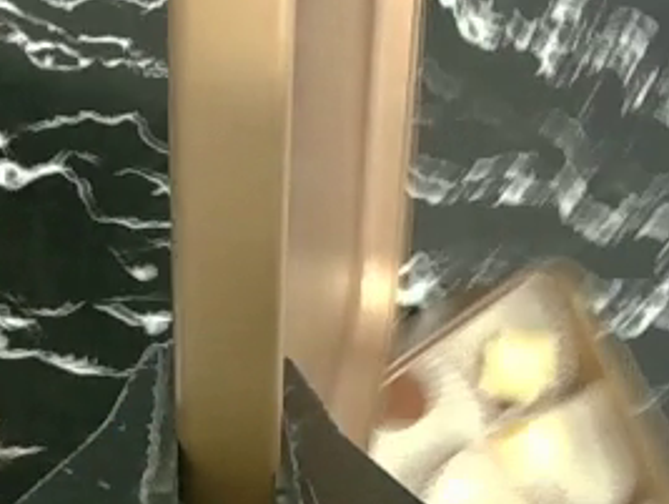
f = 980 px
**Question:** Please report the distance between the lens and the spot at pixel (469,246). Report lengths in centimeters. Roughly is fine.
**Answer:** 50 cm

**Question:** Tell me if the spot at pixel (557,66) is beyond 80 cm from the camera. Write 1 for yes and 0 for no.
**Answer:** 0

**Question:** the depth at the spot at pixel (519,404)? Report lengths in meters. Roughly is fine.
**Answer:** 0.47 m

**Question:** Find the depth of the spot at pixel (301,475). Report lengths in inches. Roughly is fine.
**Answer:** 4 in

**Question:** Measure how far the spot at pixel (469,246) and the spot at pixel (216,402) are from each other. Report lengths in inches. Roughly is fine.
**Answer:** 16 in

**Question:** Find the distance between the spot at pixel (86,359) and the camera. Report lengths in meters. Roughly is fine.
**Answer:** 0.38 m

